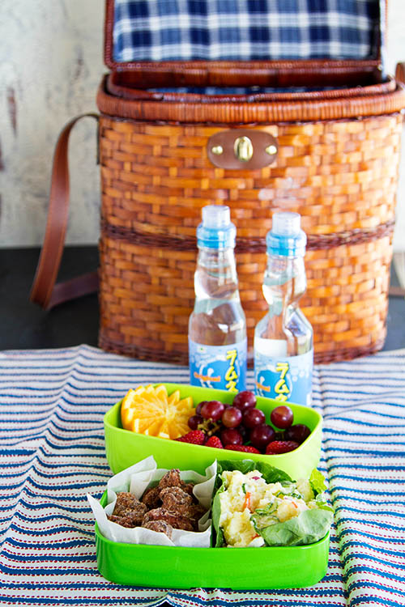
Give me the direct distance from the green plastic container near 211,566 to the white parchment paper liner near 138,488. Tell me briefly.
Around 10.2 centimeters, point to point.
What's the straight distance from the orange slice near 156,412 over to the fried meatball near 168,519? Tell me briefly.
Somewhere around 16.7 centimeters.
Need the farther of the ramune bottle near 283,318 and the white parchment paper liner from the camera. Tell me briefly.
the ramune bottle
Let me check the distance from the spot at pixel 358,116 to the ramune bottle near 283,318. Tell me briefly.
22.8 centimeters or so.
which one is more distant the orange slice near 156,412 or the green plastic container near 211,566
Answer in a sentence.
The more distant is the orange slice.
